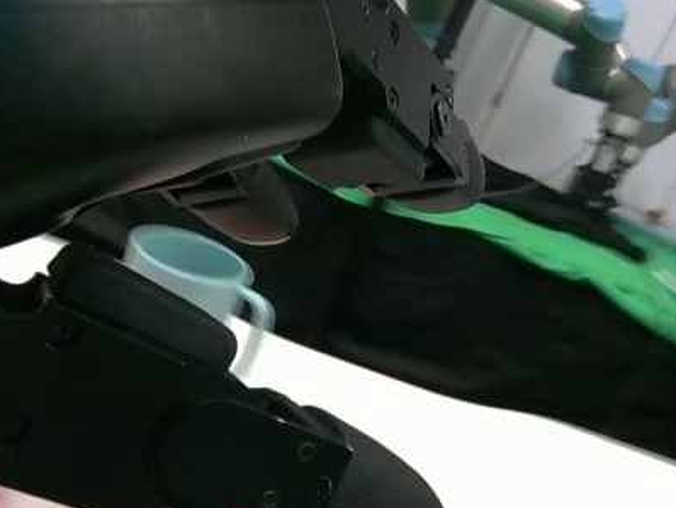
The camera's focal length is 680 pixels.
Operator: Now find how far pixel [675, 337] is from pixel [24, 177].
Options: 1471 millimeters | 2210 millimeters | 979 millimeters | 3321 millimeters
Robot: 979 millimeters
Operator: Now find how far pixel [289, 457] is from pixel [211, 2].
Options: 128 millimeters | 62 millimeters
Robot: 62 millimeters
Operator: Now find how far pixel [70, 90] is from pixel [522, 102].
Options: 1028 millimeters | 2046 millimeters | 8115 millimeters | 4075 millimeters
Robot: 2046 millimeters
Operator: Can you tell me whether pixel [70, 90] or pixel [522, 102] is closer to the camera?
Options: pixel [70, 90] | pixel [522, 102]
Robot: pixel [70, 90]
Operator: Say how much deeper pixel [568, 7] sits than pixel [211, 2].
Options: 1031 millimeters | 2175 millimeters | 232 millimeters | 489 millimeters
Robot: 1031 millimeters
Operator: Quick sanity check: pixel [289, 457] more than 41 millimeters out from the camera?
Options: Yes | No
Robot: Yes
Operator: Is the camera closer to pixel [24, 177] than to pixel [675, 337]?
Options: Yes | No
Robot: Yes
